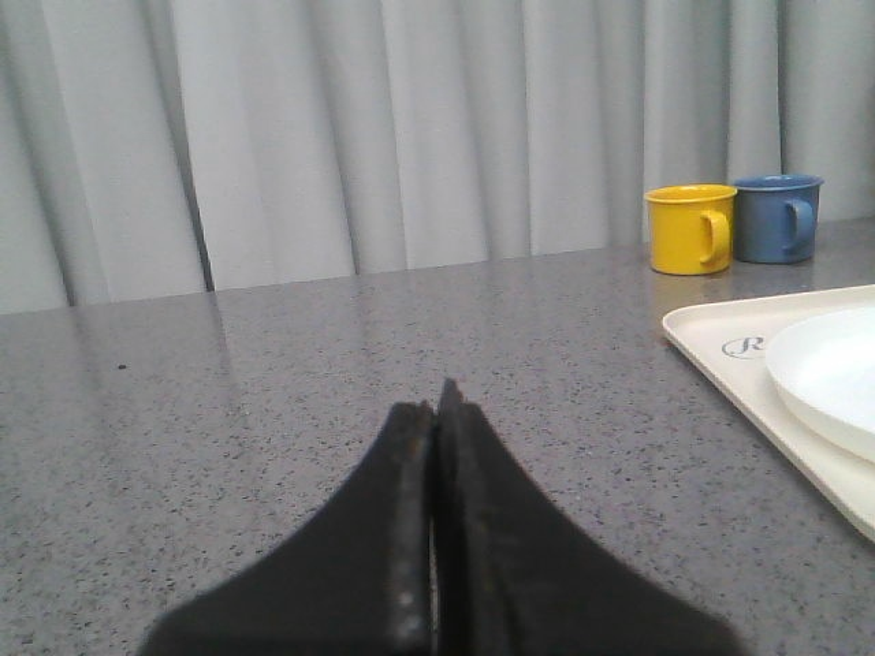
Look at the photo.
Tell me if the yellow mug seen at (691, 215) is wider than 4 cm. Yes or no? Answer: yes
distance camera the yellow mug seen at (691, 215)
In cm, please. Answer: 57.2 cm
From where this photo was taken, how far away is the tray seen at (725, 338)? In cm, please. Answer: 44.0 cm
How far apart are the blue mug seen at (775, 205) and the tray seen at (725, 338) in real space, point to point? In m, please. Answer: 0.206 m
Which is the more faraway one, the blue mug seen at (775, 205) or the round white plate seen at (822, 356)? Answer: the blue mug
